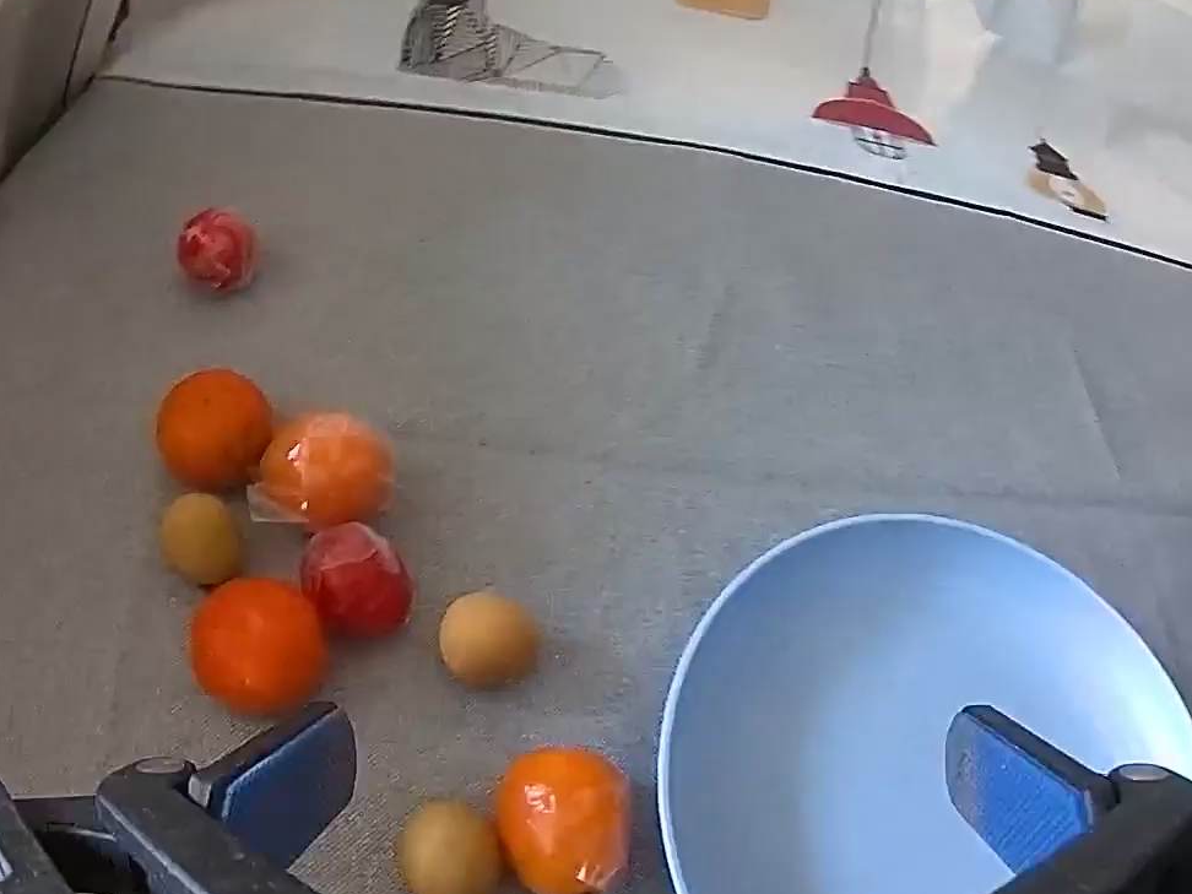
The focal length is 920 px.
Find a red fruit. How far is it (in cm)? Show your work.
Position in the image: (351, 568)
Endpoints: (327, 529), (383, 634)
Span in pixels = sqrt((383 - 327)**2 + (634 - 529)**2) = 119 px
Actual span ~ 3.3 cm
Distance from the camera = focal length * actual span / span in pixels = 920 * 3.3 / 119 = 25.5 cm
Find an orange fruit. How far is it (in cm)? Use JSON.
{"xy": [255, 629], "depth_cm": 22.1}
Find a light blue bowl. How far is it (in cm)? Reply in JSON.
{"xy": [814, 834], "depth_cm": 25.1}
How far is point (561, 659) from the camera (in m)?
0.273
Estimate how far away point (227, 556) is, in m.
0.246
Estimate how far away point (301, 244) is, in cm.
34.4
